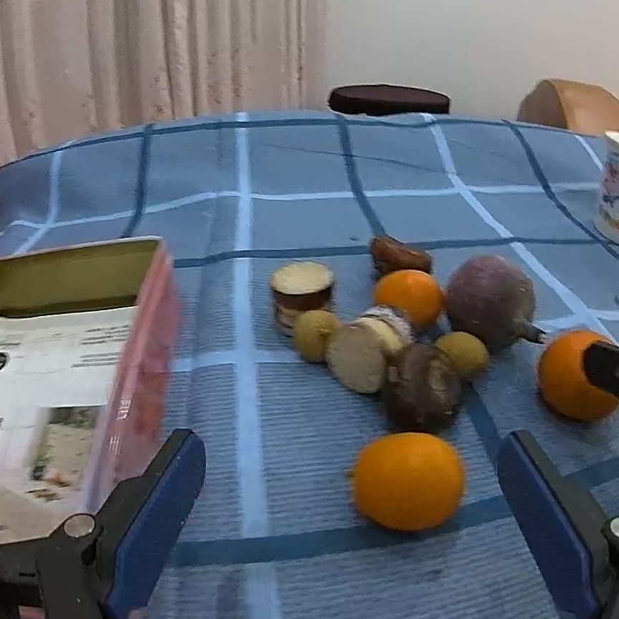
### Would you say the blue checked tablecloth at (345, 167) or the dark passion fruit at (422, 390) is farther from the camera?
The blue checked tablecloth.

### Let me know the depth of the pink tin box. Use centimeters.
18.3 centimeters.

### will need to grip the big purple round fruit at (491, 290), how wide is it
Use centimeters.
4.7 centimeters.

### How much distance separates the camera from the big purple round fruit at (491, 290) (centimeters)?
20.6 centimeters.

